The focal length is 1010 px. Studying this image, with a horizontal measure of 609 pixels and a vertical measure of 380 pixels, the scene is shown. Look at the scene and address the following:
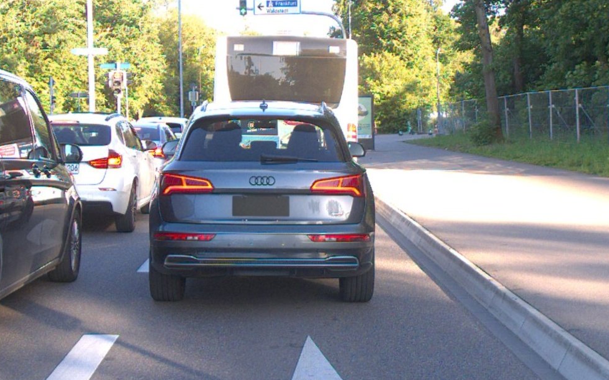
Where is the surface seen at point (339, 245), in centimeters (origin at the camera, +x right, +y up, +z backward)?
(26, -40, -768)

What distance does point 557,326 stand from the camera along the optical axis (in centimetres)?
678

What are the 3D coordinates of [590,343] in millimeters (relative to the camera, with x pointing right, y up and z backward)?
(1760, -896, -6291)

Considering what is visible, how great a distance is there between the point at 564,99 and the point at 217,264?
34.2 m

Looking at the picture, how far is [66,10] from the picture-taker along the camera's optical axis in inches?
2579

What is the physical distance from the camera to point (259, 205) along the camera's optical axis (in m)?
7.68

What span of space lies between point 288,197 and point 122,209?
5848 mm

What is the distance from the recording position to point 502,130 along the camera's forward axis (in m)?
46.1

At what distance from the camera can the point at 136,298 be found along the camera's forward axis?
8.63 meters

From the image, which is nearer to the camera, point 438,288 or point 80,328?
point 80,328

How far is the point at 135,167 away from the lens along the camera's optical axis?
1345cm

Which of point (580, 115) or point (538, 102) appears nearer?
point (580, 115)

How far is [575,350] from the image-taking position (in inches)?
250

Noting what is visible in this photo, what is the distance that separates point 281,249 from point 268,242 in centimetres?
11

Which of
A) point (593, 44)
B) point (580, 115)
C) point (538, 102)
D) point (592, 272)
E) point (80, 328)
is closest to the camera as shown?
point (80, 328)

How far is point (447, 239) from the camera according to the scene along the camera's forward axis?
11.5 metres

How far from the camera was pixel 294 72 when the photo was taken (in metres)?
17.0

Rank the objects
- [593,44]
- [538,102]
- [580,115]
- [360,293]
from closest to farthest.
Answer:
[360,293], [580,115], [593,44], [538,102]

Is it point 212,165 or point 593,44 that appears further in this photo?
point 593,44

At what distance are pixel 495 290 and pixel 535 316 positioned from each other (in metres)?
1.17

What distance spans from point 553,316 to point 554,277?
5.08ft

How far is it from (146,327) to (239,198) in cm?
116

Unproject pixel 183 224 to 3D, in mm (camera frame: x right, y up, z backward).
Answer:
(-931, -248, -7735)
